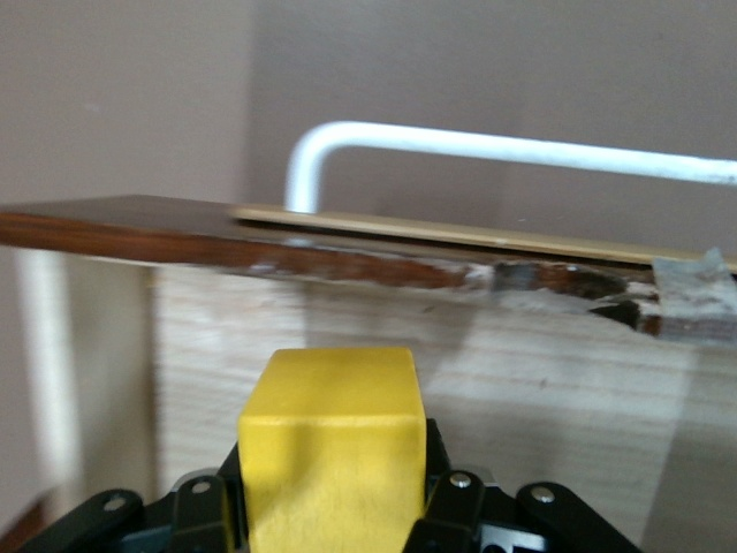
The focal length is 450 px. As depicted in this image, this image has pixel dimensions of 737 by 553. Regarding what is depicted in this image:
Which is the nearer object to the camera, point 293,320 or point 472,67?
point 293,320

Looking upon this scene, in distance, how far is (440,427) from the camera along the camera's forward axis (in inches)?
8.23

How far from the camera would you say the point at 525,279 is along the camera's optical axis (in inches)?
4.71

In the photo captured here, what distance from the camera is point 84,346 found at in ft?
0.55

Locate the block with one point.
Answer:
[331, 442]

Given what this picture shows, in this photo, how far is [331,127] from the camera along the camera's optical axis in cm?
28.0

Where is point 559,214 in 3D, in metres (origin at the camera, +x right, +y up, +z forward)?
(0.121, 0.041, 0.285)

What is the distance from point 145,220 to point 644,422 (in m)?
0.22

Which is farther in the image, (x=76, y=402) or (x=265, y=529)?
(x=76, y=402)

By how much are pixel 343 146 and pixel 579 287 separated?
0.20 metres

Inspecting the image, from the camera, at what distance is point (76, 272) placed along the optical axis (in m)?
0.16

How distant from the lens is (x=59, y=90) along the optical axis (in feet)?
0.94

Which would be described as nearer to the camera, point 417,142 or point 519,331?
point 519,331

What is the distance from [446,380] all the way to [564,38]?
0.21 metres

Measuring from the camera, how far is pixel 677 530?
216mm

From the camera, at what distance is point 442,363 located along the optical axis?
0.20m

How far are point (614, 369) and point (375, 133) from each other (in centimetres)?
18.7

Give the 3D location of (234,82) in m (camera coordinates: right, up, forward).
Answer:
(-0.086, 0.123, 0.277)
